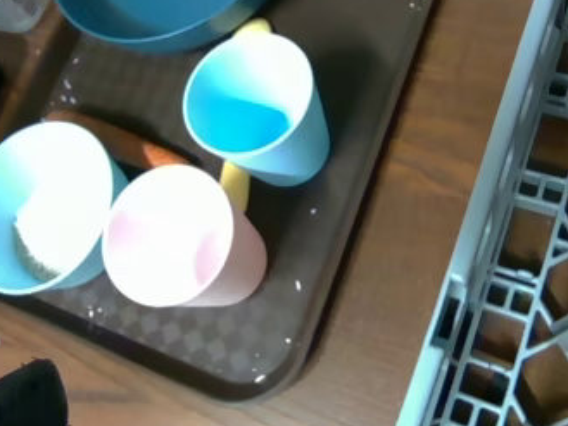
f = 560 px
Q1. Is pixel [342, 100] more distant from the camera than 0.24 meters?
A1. yes

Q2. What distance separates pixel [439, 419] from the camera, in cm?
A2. 29.5 centimeters

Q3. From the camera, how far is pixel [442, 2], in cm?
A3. 38.7 centimeters

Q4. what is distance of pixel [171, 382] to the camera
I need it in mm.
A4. 360 millimeters

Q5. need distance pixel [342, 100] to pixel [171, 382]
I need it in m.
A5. 0.217 meters

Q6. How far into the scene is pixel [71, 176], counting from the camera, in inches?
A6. 16.7 inches

